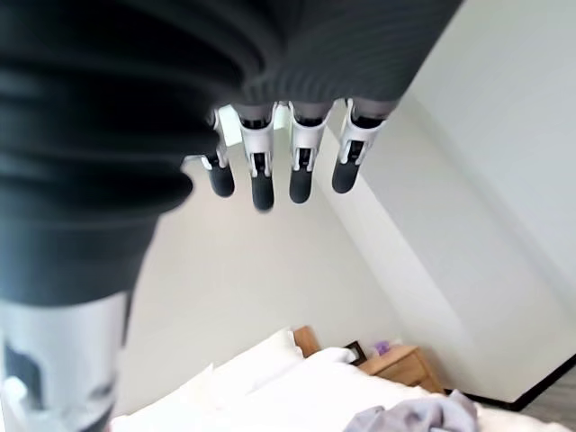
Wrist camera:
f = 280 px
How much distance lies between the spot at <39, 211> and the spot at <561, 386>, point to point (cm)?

182.6 cm

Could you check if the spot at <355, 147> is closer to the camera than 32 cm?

Yes

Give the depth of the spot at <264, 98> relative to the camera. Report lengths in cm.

8.2 cm

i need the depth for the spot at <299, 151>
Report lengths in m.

0.157 m

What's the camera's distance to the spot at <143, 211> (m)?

0.057 m

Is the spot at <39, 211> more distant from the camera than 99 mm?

No

